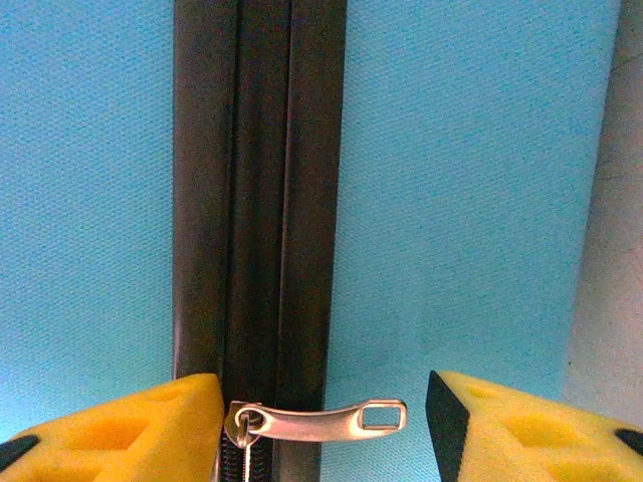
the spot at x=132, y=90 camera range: 0.090 m
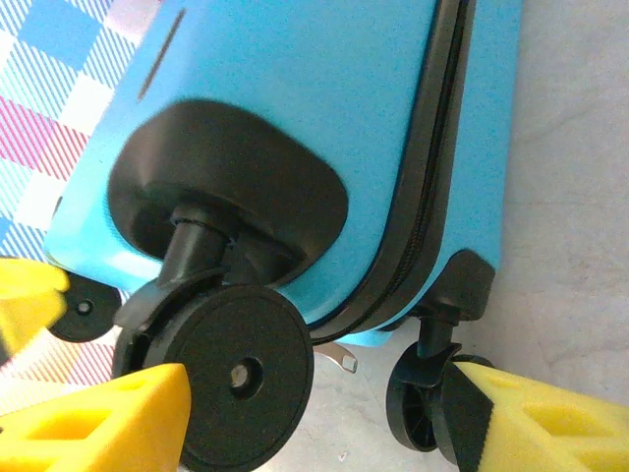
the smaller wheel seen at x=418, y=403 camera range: 0.205 m
